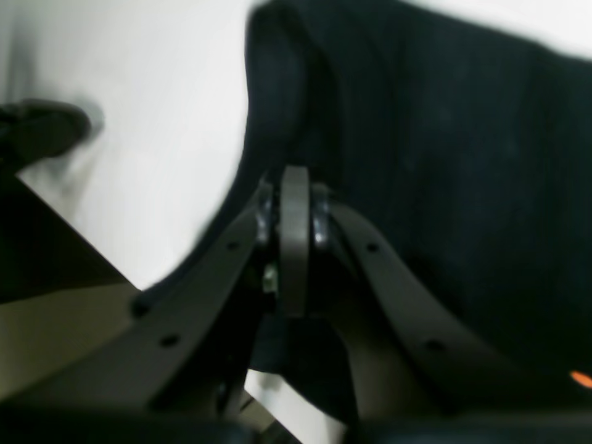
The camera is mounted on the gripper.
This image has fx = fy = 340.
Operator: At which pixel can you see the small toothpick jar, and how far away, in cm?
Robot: No small toothpick jar in view, so I can't say.
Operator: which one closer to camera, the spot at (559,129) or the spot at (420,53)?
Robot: the spot at (559,129)
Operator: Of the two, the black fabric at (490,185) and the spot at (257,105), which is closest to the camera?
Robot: the black fabric at (490,185)
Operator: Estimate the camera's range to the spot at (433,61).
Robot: 18 centimetres
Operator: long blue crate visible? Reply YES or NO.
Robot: NO
